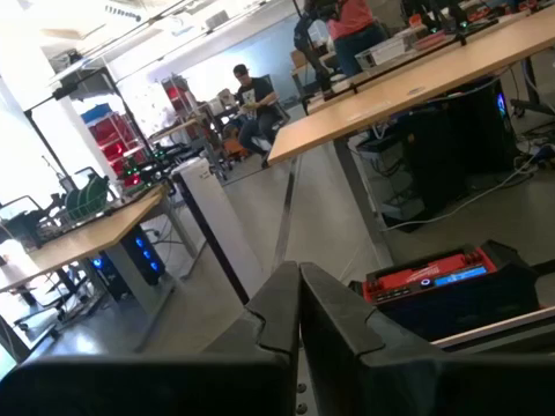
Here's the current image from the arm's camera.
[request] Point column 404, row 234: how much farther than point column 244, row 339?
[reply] 2.08 m farther.
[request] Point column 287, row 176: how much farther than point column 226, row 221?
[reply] 2.43 m farther.
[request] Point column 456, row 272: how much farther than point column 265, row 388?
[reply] 1.05 m farther.
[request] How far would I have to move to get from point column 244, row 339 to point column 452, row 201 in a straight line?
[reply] approx 2.37 m
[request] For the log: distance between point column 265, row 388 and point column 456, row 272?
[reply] I'd say 1.18 m.
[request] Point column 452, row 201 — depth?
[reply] The camera is 2.20 m from point column 452, row 201.
